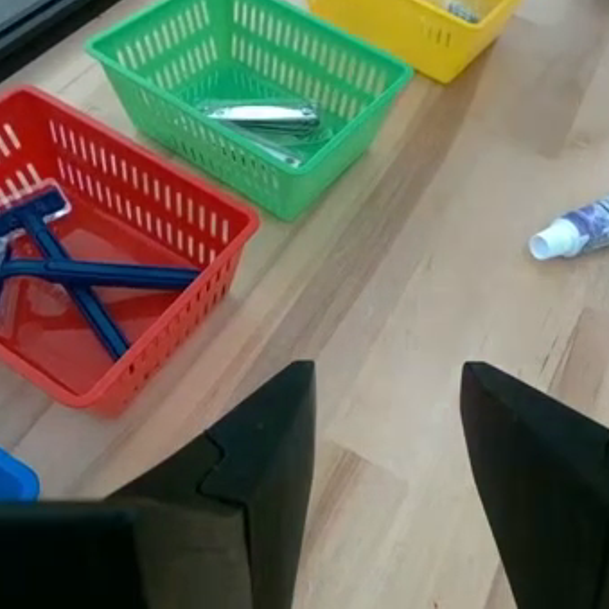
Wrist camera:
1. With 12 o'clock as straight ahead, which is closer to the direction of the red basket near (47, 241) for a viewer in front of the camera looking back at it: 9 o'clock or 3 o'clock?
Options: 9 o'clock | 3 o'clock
3 o'clock
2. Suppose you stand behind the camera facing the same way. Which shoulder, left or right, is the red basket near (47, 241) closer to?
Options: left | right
left
